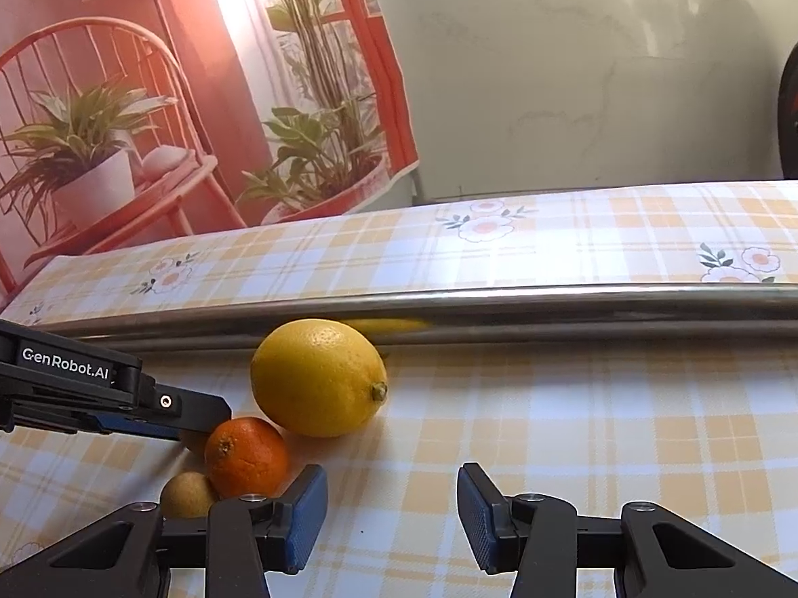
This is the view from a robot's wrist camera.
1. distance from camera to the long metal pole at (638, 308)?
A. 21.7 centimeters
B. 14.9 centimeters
A.
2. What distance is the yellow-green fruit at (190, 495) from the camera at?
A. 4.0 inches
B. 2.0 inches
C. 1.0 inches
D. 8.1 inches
D.
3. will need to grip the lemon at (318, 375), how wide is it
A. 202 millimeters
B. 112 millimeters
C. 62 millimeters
C.
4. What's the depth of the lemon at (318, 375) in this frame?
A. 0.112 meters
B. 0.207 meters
B.
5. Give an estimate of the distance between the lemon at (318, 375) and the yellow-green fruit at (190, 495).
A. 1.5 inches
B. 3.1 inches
B.
